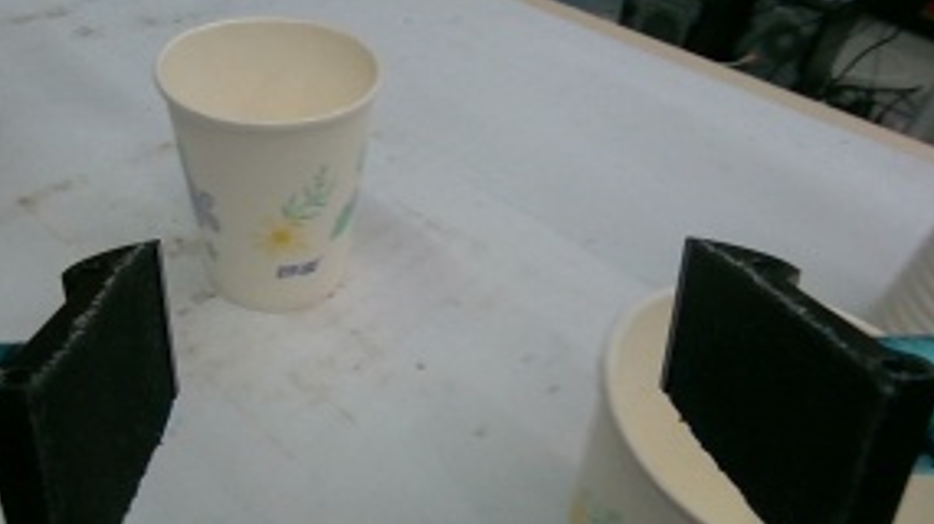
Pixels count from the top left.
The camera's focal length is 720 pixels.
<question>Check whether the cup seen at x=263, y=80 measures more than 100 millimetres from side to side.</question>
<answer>no</answer>
